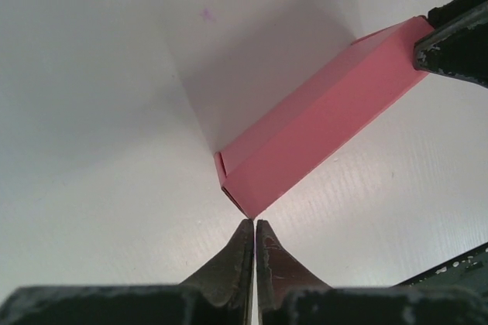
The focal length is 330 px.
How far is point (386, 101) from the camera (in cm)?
15.7
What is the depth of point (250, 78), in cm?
22.7
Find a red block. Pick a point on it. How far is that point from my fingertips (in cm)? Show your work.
Where the fingertips would meet: at (254, 226), depth ≈ 14.9 cm
Red block: at (369, 75), depth ≈ 15.5 cm
Forward = object depth − fingertip depth = 15.5 − 14.9 = 0.6 cm
Right of the fingertips ≈ 5.4 cm
Down from the fingertips ≈ -7.0 cm
Distance = √(forward² + right² + down²) = √(0.6² + 5.4² + (-7.0)²) = 8.9 cm
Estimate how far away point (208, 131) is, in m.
0.23
